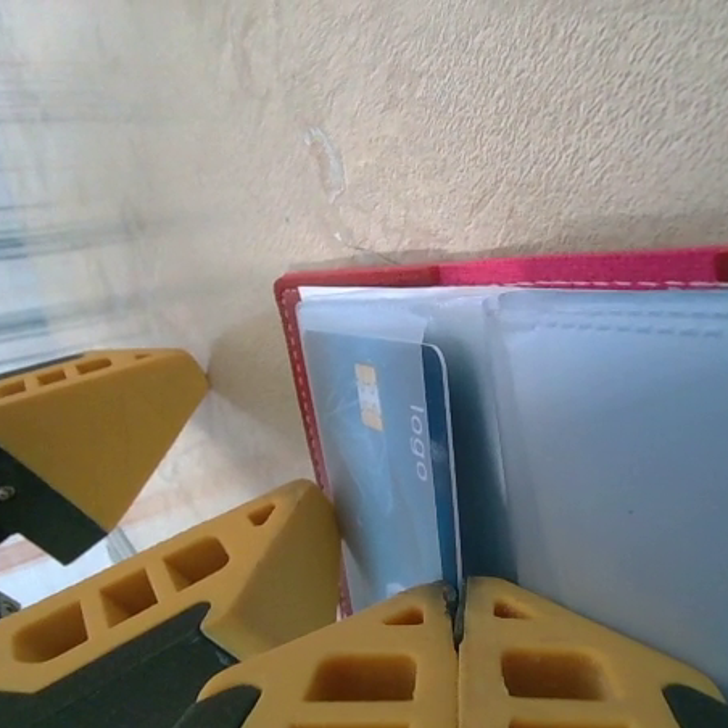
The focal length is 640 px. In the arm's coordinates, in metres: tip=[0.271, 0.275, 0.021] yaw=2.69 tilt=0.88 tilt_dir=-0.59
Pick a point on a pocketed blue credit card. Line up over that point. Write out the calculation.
Pocketed blue credit card: pixel (377, 390)
Going straight down, the gripper lands at: (491, 595)
Error right in the picture ≈ -0.027 m
Error up in the picture ≈ 0.027 m
Picture right, in the arm's axes = (cos(yaw), sin(yaw)) = (cos(2.69), sin(2.69)) = (-0.900, 0.436)
Picture up, in the arm's axes = (-sin(yaw), cos(yaw)) = (-0.436, -0.900)
Move = error right × picture right + error up × picture up = -0.027 × (-0.900, 0.436) + 0.027 × (-0.436, -0.900) = (0.013, -0.036) m
New position = tip + move = (0.271, 0.275) + (0.013, -0.036) = (0.284, 0.239) m
Distance to move = √(0.013² + (-0.036)²) = 0.038 m
Lined up already (within 0.02 m)? 0.038 ≥ 0.02, so no
